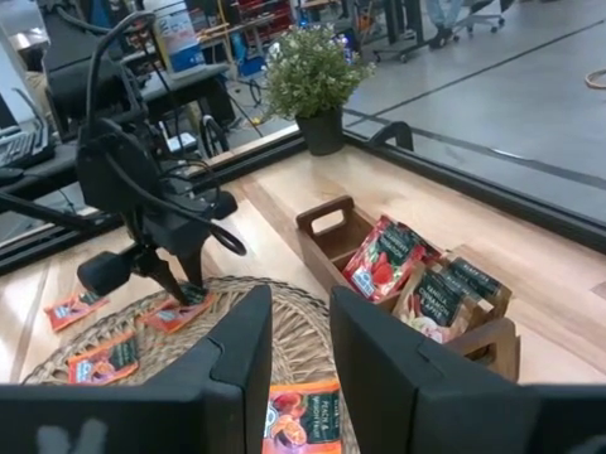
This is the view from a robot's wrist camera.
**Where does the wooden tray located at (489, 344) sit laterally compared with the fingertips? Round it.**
The sideways correction needed to align the end effector with the wooden tray is 14cm to the right.

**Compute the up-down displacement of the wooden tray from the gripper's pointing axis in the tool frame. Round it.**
Viewed through the wrist-mounted camera, the wooden tray is displaced vertically from the gripper's boresight by 11cm down.

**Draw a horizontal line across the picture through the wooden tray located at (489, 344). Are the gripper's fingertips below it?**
No.

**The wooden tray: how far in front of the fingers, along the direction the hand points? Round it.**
Counting only the direction the gripper points, the wooden tray is ahead of the jaw tips by 13cm.

